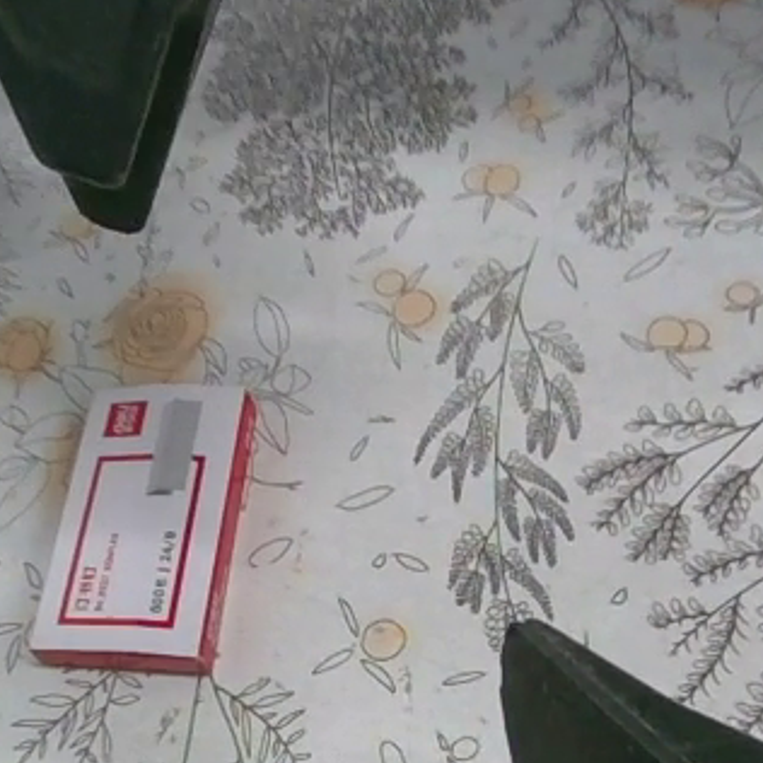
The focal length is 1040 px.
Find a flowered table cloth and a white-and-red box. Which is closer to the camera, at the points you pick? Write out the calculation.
Flowered table cloth: pixel (691, 242), depth ≈ 25.2 cm
White-and-red box: pixel (129, 616), depth ≈ 22.0 cm
Comparison: 22.0 < 25.2
Closer to the camera: white-and-red box
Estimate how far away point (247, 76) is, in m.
0.32
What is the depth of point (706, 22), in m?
0.29
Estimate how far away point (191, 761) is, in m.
0.21
